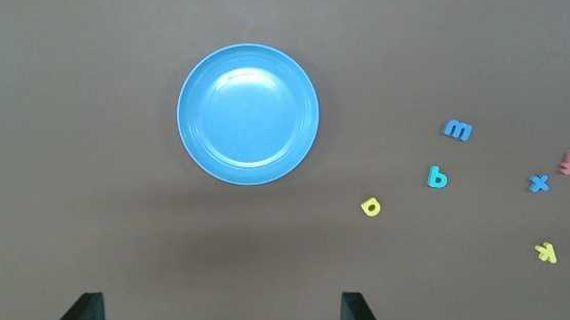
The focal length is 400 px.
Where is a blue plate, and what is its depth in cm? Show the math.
Location: (247, 106)
Opposite edges: (247, 43), (247, 184)
Size in the image = 184 - 43 = 141 px
True size ≈ 19.6 cm
Depth = focal length × true size / size in the image = 400 × 19.6 / 141 = 55.6 cm
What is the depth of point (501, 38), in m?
0.57
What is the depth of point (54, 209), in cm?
60.5
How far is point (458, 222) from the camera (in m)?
0.60
